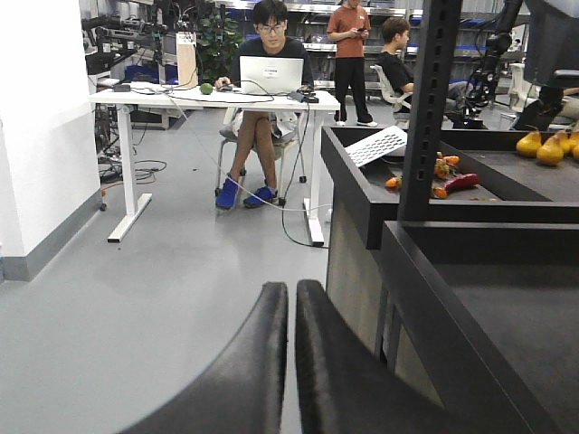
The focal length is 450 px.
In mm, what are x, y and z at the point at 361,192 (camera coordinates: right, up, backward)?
(160, 21, -960)

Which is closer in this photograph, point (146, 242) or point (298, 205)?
point (146, 242)

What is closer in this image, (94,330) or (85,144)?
(94,330)

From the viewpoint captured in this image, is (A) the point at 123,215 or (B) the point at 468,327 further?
(A) the point at 123,215

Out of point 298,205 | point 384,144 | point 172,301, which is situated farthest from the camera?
point 298,205

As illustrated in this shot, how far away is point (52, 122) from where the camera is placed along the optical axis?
217.2 centimetres

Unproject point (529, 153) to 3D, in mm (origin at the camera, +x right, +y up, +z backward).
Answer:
(809, 162, -1500)

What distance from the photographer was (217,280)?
6.661 ft

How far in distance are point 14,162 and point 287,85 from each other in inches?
50.97

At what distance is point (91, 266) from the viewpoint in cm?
211.5

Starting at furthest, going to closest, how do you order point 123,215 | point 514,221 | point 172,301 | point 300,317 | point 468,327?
1. point 123,215
2. point 172,301
3. point 514,221
4. point 468,327
5. point 300,317

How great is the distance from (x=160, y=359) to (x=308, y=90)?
5.017ft

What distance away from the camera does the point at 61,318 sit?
1.724 metres

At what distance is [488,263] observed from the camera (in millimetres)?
779

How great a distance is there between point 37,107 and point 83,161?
542 millimetres

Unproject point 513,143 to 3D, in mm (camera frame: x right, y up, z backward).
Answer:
(800, 207, -1589)

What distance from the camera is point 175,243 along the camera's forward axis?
7.802 feet

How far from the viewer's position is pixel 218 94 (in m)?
2.356

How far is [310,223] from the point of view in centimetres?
259.5

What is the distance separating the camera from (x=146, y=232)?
8.149 ft

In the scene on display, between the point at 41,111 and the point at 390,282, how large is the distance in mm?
1928

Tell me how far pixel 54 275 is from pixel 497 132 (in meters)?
1.915

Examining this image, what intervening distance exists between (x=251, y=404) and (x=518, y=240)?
812 millimetres
